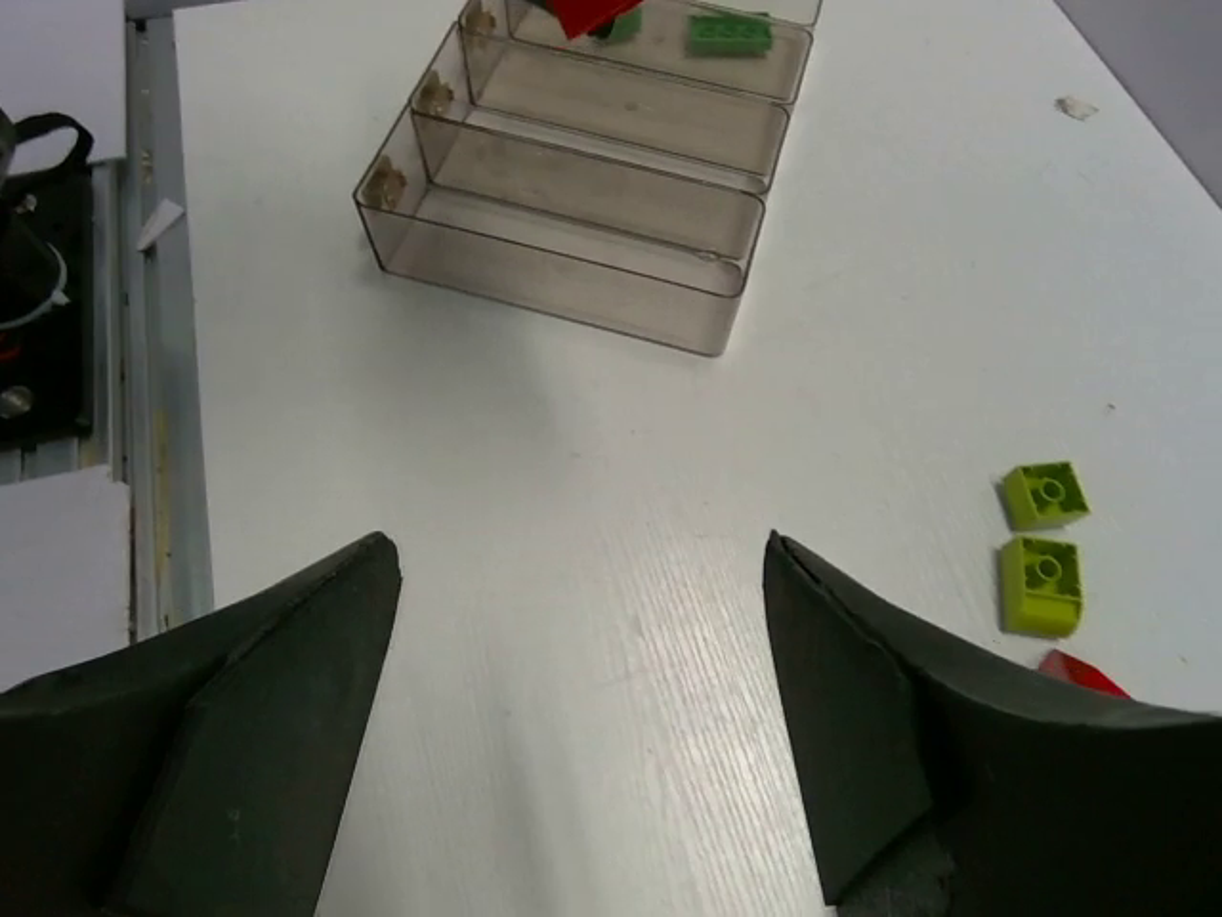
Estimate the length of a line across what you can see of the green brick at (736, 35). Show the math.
Real size ~ 6.4 cm
Opposite edges: (688, 35), (772, 35)
Size in pixels = 772 - 688 = 84 px
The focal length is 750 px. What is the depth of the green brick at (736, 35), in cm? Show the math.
Distance from the camera = focal length * real size / size in pixels = 750 * 6.4 / 84 = 57.1 cm
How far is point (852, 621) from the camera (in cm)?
9.9
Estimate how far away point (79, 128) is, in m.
0.47
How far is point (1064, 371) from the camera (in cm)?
46.6
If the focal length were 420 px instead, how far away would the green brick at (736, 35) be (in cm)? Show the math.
Distance from the camera = focal length * real size / size in pixels = 420 * 6.4 / 84 = 32.0 cm
